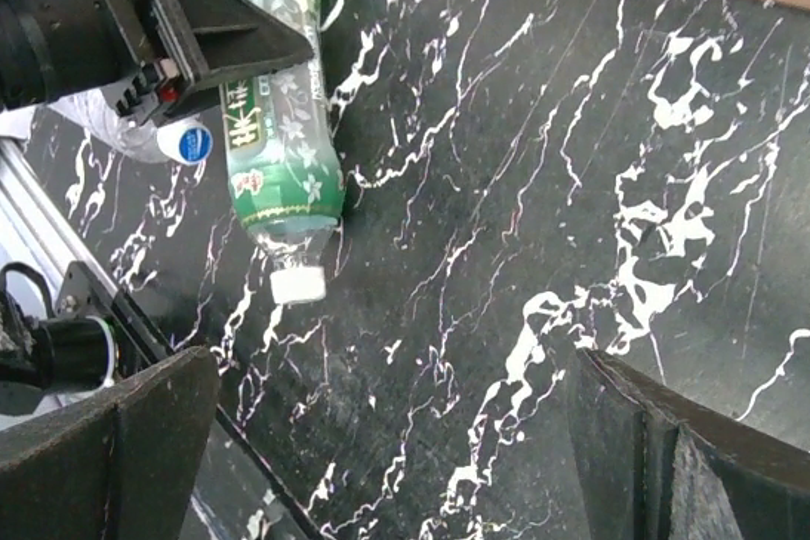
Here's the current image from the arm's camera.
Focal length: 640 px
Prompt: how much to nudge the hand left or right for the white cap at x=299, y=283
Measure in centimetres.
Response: left: 6.4

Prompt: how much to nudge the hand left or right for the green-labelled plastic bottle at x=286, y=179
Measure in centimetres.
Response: left: 6.3

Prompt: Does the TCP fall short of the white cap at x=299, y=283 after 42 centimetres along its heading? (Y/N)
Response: N.

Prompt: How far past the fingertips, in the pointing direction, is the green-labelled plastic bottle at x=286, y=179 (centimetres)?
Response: 18.6

